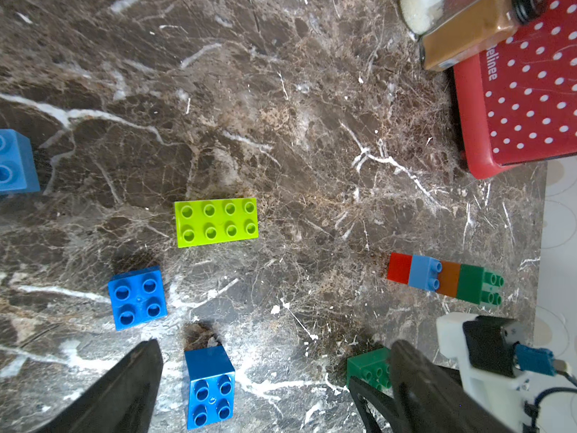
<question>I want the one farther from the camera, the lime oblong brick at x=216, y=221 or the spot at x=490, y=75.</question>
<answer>The spot at x=490, y=75 is the farther one.</answer>
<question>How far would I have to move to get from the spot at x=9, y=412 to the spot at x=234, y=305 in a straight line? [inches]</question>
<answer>Around 6.0 in, point to point.</answer>
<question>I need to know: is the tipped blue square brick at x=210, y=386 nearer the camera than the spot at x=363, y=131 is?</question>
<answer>Yes.</answer>
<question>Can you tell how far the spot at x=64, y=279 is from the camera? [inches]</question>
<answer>Looks like 6.0 in.</answer>
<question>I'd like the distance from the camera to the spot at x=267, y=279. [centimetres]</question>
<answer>It's 22.8 cm away.</answer>
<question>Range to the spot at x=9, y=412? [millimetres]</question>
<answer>About 139 mm from the camera.</answer>
